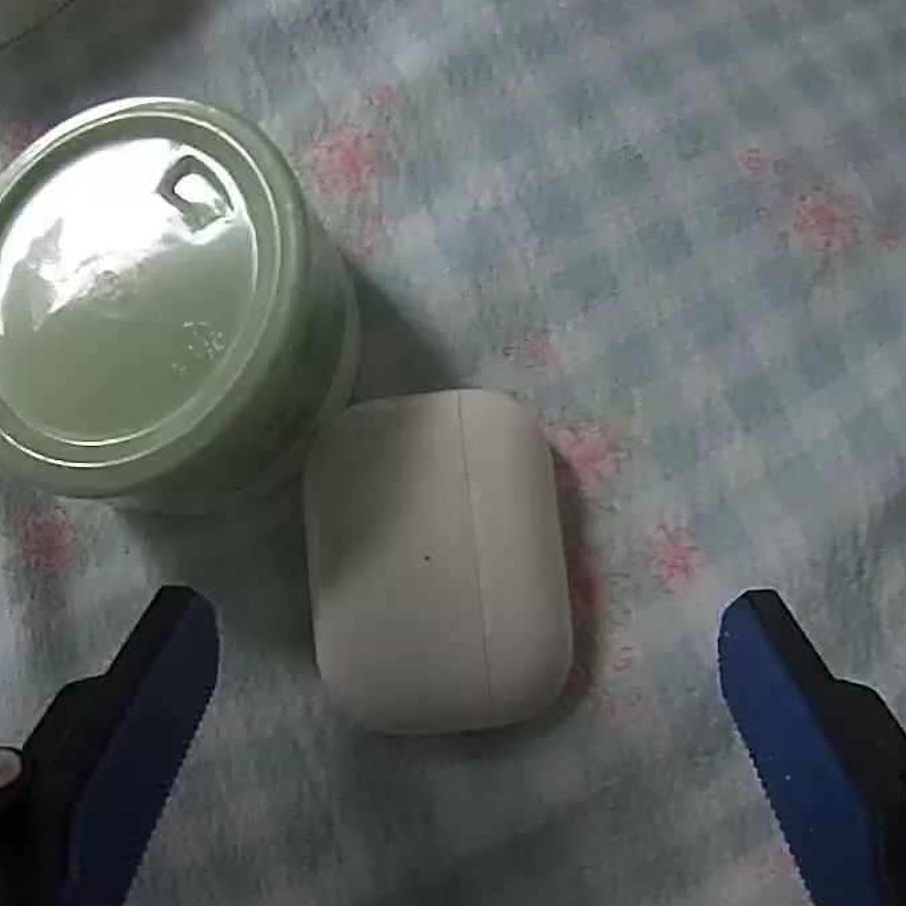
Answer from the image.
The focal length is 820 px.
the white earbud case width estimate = 4.4cm
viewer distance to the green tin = 12.0cm
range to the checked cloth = 16.8cm
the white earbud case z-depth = 13.2cm
